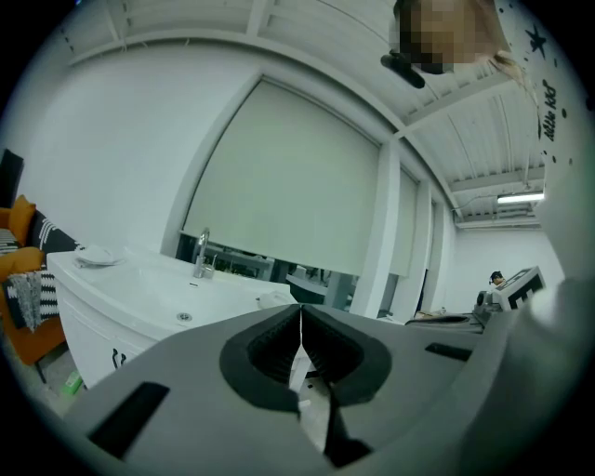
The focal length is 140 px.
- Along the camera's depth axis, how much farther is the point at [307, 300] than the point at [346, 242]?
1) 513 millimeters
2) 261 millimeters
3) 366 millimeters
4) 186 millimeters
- 1)
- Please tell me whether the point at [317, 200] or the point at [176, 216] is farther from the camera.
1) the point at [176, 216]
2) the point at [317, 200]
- 2)
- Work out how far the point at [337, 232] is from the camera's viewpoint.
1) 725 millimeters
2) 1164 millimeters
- 2)
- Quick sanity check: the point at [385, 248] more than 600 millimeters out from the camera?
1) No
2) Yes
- 2)
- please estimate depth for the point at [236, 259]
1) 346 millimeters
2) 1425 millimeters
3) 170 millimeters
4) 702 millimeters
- 2)
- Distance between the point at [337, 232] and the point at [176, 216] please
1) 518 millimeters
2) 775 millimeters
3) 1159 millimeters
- 3)
